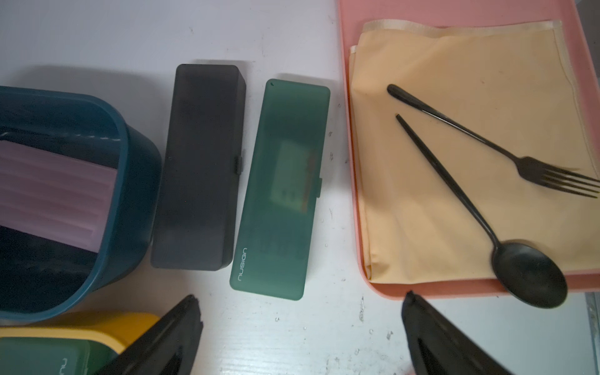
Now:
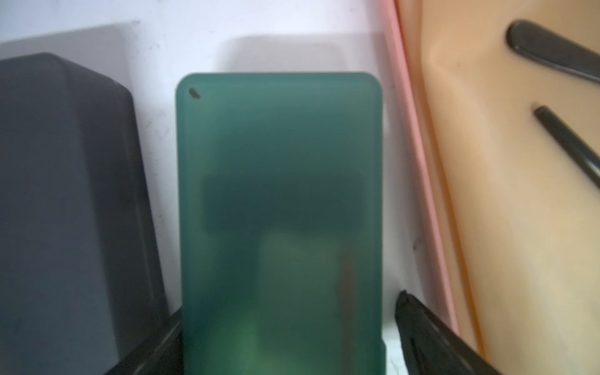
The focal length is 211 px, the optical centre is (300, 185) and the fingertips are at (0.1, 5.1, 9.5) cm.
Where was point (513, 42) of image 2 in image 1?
[389, 91]
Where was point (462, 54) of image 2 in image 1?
[368, 90]
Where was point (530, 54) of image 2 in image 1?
[395, 96]
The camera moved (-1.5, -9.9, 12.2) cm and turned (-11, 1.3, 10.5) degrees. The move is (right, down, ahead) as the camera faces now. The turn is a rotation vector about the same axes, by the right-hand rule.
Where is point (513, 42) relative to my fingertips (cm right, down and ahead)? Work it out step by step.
In image 1: (389, 91)
Lens distortion: small
Without the rotation = (389, 91) rotated by (11, -1.3, -10.5) degrees = (369, 22)
Parallax in x = 369 - 513 = -144 px
Pixels from centre = 369 - 300 = 69 px
Depth = (focal length * move right - pixels from centre * move ahead) / parallax = (211 * (-1.5) - 69 * 12.2) / (-144) = (-316.5 - 841.8) / (-144) = -1158.3 / (-144) = 8.0 cm
Right of the camera ~ 8.1 cm
Down from the camera ~ -5.1 cm
Offset = (right, down, depth) - fingertips = (8.1, -5.1, 8.0) - (0.1, 5.1, 9.5) = (8.0, -10.2, -1.5) cm
Between the fingers? no
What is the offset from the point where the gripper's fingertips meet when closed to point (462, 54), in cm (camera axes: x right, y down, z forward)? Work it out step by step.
In image 1: (368, 90)
Lens distortion: small
Without the rotation = (368, 90) rotated by (11, -1.3, -10.5) degrees = (346, 25)
Parallax in x = 346 - 462 = -116 px
Pixels from centre = 346 - 300 = 46 px
Depth = (focal length * move right - pixels from centre * move ahead) / parallax = (211 * (-1.5) - 46 * 12.2) / (-116) = (-316.5 - 561.2) / (-116) = -877.7 / (-116) = 7.6 cm
Right of the camera ~ 5.8 cm
Down from the camera ~ -4.4 cm
Offset = (right, down, depth) - fingertips = (5.8, -4.4, 7.6) - (0.1, 5.1, 9.5) = (5.7, -9.5, -1.9) cm
Between the fingers? no
